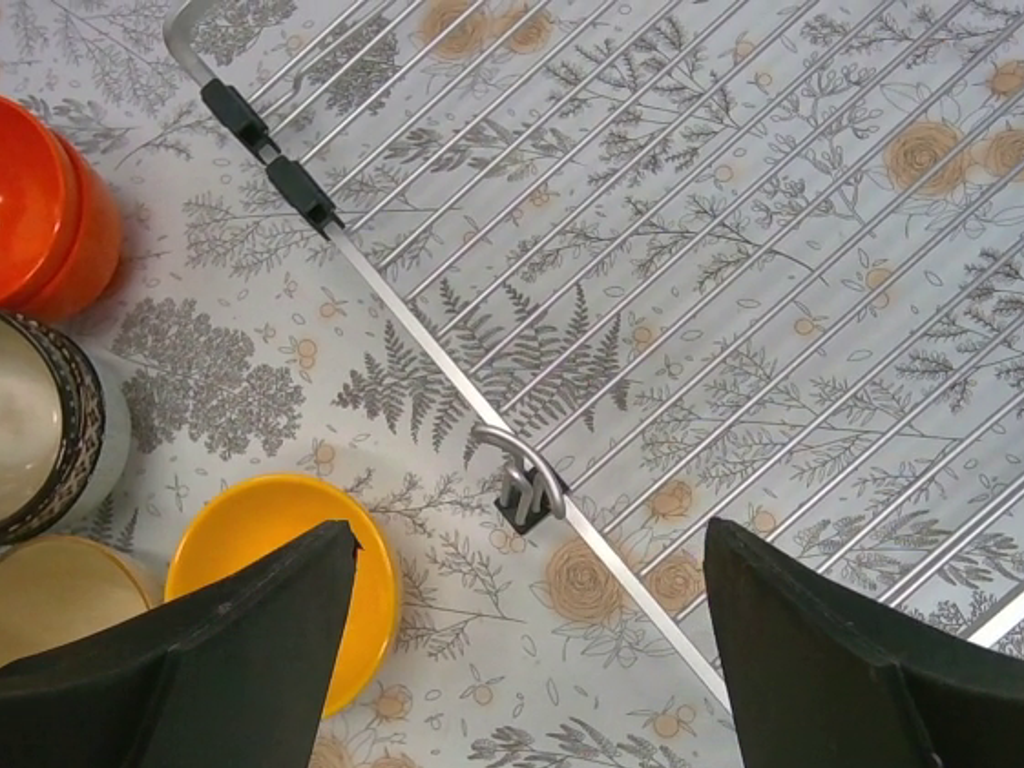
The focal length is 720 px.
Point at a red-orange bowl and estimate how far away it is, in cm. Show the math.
Position in the image: (84, 274)
Edge pixels: (62, 318), (94, 170)
Apparent size = sqrt((94 - 62)^2 + (318 - 170)^2) = 151 px
True size ≈ 8.0 cm
Depth = focal length * true size / apparent size = 720 * 8.0 / 151 = 38.1 cm
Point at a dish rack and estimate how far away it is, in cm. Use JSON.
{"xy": [689, 329], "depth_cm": 35.7}
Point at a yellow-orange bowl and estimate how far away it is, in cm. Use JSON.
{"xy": [260, 515], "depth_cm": 34.0}
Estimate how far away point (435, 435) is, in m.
0.373
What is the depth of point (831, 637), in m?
0.087
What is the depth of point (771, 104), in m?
0.360
